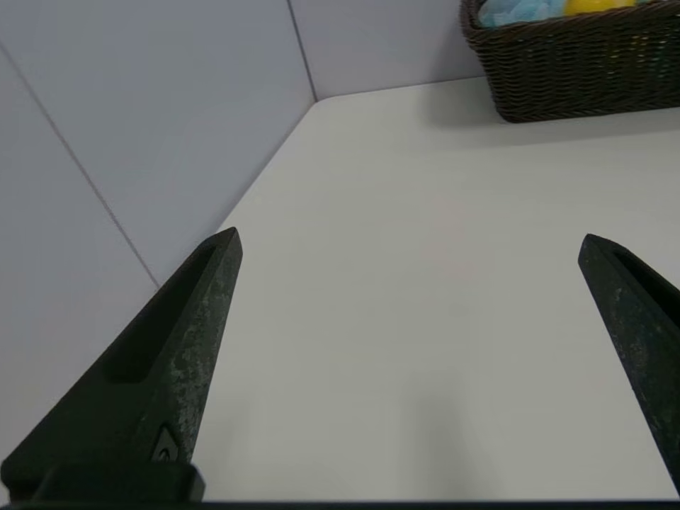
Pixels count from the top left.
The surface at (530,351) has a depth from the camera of 23.4 cm.
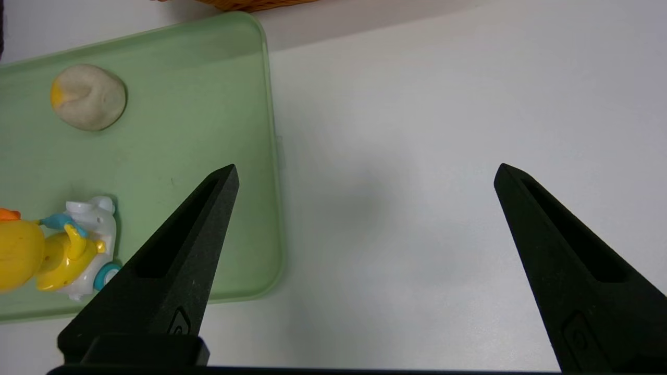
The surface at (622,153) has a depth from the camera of 26.2 cm.
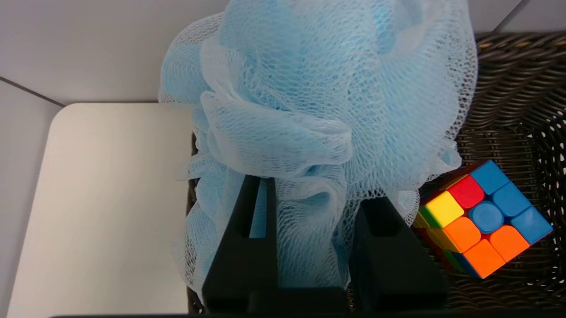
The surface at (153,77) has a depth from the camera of 26.4 cm.
